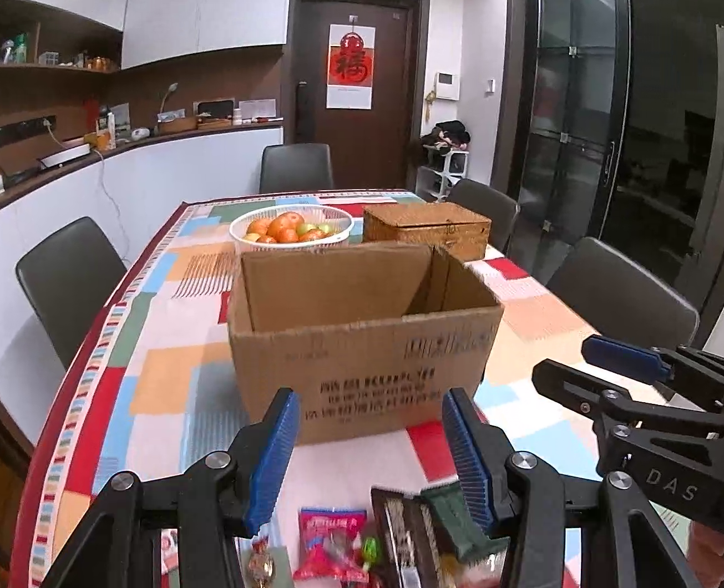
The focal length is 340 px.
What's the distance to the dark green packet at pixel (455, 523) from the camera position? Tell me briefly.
About 22.9 centimetres from the camera.
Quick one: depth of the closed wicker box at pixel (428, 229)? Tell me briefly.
It's 64.3 centimetres away.
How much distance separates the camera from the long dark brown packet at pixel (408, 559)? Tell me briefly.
19.4 centimetres or so.
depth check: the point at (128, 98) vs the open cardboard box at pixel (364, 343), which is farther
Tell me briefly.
Probably the point at (128, 98).
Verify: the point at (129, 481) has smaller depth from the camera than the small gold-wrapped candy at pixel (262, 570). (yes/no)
Yes.
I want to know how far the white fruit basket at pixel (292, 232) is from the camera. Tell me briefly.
Approximately 61.0 centimetres.
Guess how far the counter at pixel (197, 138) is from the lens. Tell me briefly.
Maybe 166.9 centimetres.
